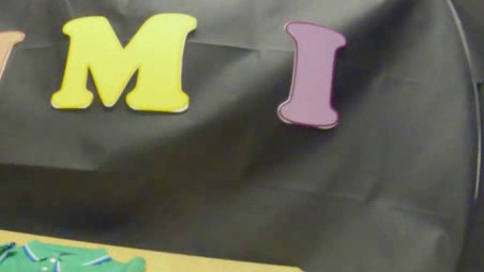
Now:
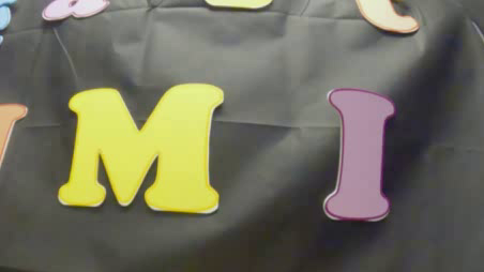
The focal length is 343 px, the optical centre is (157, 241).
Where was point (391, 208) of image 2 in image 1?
[340, 120]
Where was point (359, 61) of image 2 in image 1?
[320, 3]
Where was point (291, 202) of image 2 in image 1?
[250, 106]
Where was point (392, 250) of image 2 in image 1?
[341, 155]
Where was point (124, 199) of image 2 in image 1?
[109, 101]
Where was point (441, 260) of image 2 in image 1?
[386, 169]
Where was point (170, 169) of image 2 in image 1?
[149, 78]
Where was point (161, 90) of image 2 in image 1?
[143, 18]
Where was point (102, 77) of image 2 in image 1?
[93, 8]
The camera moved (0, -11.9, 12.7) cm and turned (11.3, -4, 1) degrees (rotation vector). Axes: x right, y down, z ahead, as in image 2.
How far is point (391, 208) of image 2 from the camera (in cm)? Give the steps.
Same point in image 1: (340, 120)
Lens distortion: too large to triangulate
Estimated depth ≈ 57.8 cm
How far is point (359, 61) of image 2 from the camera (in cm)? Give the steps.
Same point in image 1: (320, 3)
Lens distortion: too large to triangulate
Estimated depth ≈ 59.1 cm
